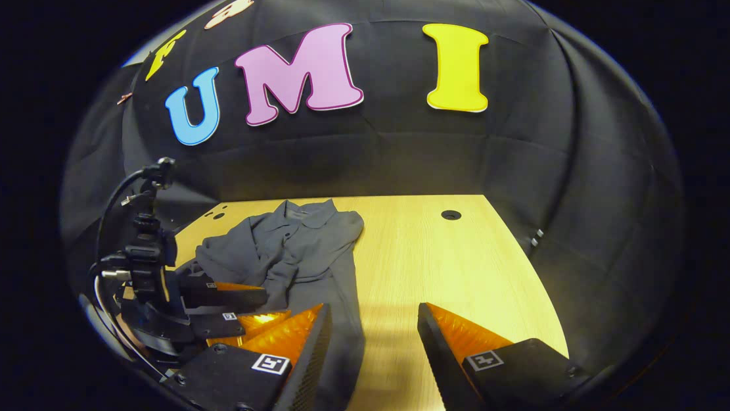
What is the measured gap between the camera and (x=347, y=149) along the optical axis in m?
0.585

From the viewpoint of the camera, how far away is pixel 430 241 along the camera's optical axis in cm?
44.1

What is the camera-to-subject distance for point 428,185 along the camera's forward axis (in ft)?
2.078

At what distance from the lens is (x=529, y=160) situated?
481 mm

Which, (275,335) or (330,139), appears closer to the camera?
(275,335)

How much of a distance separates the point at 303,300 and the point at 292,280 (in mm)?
60

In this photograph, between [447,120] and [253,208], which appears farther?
[253,208]

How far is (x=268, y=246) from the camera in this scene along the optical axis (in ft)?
1.465

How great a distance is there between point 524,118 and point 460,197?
0.353 meters

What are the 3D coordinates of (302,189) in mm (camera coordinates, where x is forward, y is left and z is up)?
(704, 214, 63)

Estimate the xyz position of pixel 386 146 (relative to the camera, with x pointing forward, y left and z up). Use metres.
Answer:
(0.566, -0.057, 0.185)

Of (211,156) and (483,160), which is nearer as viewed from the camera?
(483,160)

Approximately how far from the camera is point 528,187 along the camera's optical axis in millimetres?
518

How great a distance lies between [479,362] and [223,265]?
1.508 feet

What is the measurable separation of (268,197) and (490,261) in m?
0.748

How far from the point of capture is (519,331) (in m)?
0.188

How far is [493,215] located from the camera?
506 millimetres
